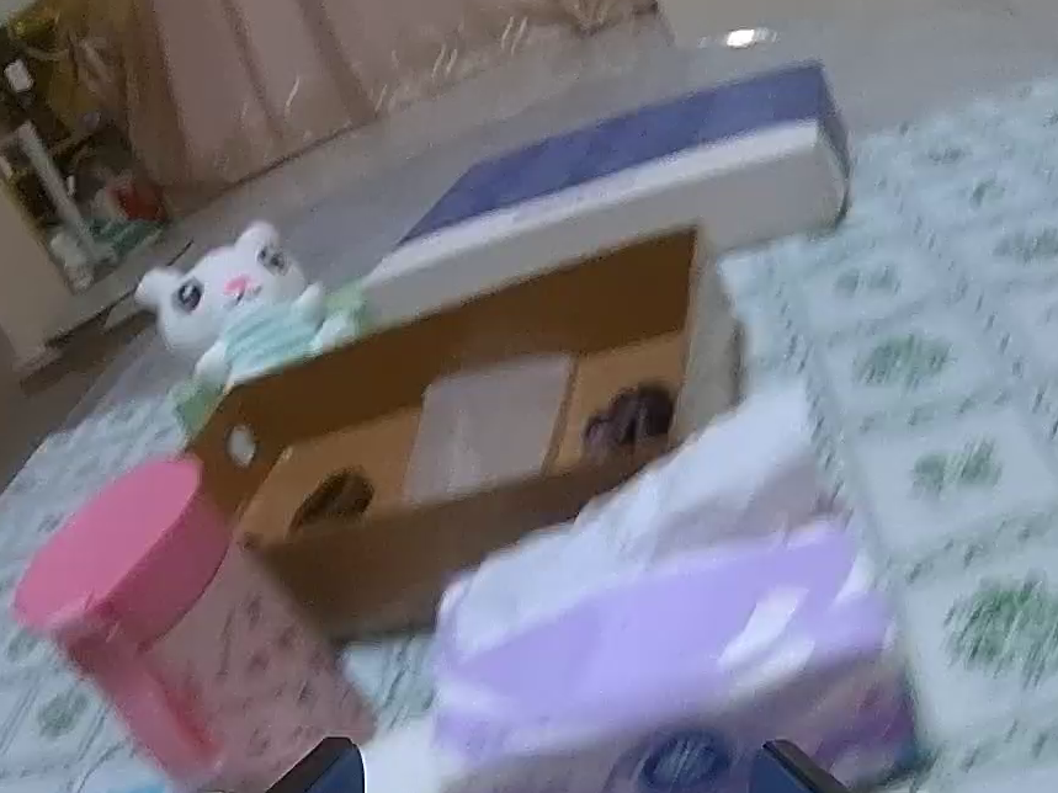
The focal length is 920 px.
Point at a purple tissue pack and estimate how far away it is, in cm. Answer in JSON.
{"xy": [604, 738], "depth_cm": 24.2}
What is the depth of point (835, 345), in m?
0.446
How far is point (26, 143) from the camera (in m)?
1.539
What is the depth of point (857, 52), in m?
0.866
